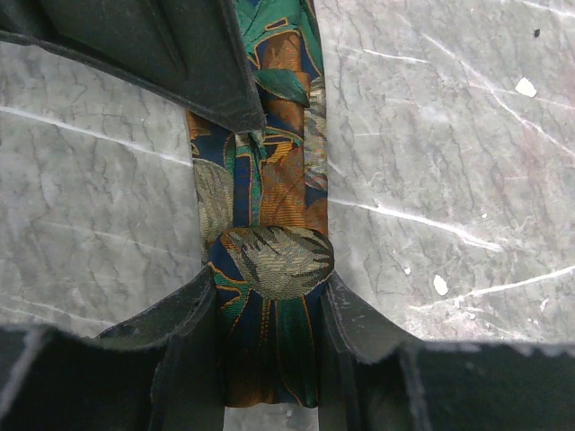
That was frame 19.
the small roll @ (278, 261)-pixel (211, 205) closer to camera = small roll @ (278, 261)
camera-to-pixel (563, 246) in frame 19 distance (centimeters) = 17.1
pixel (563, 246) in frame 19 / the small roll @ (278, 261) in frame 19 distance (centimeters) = 13.8
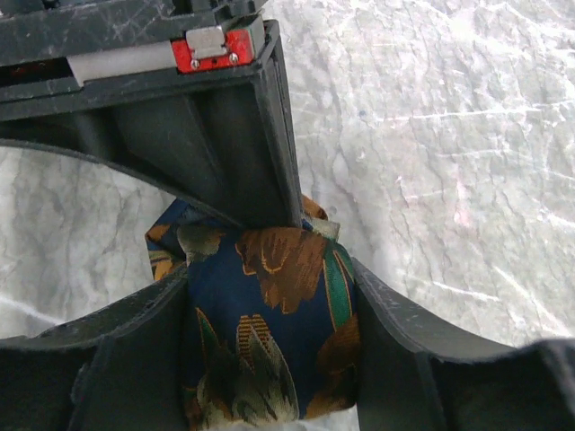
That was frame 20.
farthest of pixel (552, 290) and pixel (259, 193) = pixel (552, 290)
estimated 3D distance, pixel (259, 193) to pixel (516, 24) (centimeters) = 19.8
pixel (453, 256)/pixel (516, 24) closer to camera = pixel (453, 256)
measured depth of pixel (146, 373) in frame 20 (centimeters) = 8.1
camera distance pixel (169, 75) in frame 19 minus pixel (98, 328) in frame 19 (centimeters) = -2.9
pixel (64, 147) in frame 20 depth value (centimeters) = 11.9
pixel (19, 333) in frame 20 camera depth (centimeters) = 16.7
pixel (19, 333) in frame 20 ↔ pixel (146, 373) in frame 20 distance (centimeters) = 12.4
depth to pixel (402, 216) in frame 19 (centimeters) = 17.0
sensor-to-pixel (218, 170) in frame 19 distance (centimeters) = 16.4
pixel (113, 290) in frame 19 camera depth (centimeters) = 15.9
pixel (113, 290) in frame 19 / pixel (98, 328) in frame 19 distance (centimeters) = 1.6
